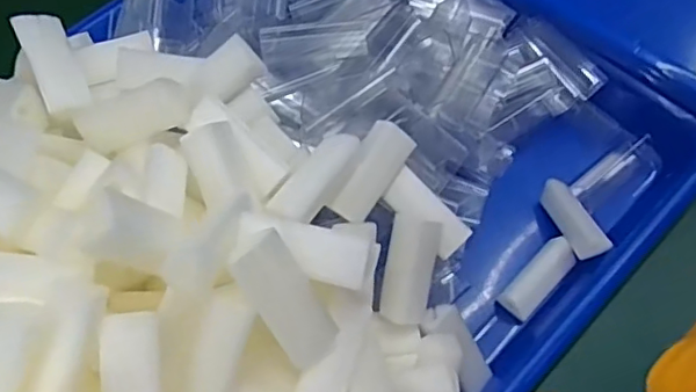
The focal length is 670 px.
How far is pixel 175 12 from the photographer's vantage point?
41.3 centimetres

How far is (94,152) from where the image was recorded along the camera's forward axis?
0.907 feet

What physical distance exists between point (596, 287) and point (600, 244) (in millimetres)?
22

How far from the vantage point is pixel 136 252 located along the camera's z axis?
0.205 m

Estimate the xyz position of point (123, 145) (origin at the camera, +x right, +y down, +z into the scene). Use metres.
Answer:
(-0.093, -0.021, 0.280)

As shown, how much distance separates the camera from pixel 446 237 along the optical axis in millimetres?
296

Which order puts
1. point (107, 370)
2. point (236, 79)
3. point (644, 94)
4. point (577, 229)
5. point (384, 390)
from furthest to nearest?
point (644, 94)
point (577, 229)
point (236, 79)
point (384, 390)
point (107, 370)

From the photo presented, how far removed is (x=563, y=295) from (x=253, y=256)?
0.193 metres

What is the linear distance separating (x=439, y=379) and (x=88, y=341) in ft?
0.423

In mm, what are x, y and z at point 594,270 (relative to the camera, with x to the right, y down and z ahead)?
(126, 38, 343)

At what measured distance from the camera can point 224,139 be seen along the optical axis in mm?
264

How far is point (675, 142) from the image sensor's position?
378 mm

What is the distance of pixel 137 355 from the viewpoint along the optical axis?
8.32 inches

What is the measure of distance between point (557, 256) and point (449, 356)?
11.2 centimetres

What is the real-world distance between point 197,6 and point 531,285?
25.8cm

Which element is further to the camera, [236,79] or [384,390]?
[236,79]

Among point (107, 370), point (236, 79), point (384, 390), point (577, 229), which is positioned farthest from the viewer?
point (577, 229)

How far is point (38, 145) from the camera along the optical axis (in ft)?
0.876

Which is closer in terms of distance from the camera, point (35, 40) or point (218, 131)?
point (218, 131)

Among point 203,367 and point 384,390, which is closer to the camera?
point 203,367

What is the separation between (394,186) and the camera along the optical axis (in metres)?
0.299

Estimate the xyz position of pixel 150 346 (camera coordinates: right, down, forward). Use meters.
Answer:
(-0.063, 0.047, 0.213)

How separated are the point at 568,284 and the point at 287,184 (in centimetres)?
16.3
